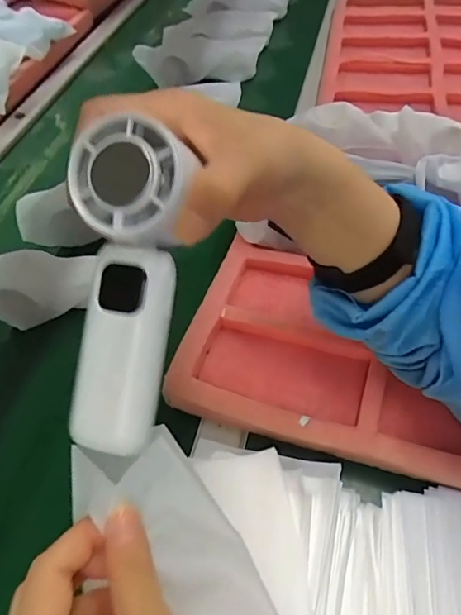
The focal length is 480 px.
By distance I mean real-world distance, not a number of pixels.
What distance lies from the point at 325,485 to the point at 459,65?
0.689 metres

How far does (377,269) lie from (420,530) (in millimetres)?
182

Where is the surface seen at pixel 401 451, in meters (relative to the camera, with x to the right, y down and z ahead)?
(0.125, 0.106, 0.353)

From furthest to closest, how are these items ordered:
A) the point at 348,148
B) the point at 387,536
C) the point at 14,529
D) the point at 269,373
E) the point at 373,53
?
the point at 373,53
the point at 348,148
the point at 14,529
the point at 269,373
the point at 387,536

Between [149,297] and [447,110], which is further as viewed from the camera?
[447,110]

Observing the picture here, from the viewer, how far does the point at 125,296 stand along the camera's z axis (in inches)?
8.84

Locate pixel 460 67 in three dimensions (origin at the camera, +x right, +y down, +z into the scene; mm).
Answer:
(348, -363, 726)

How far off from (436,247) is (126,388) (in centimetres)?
22.4

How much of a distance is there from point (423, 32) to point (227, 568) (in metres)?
0.857

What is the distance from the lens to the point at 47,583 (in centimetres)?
19.4

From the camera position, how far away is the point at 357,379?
1.300 ft

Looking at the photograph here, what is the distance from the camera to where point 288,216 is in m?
0.287

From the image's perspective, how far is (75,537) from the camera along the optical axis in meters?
0.210

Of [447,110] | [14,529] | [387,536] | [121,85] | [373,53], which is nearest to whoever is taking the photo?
[387,536]

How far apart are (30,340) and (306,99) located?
0.790 m

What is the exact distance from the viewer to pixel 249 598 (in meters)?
0.241

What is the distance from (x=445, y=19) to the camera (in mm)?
824

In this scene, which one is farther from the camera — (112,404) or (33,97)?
(33,97)

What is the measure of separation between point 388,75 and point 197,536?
0.715 metres

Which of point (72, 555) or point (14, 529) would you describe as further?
point (14, 529)

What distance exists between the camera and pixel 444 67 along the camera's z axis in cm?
71.7

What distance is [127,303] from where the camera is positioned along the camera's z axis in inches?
8.81

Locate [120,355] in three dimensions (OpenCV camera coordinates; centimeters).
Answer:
(-5.1, 2.2, 22.3)
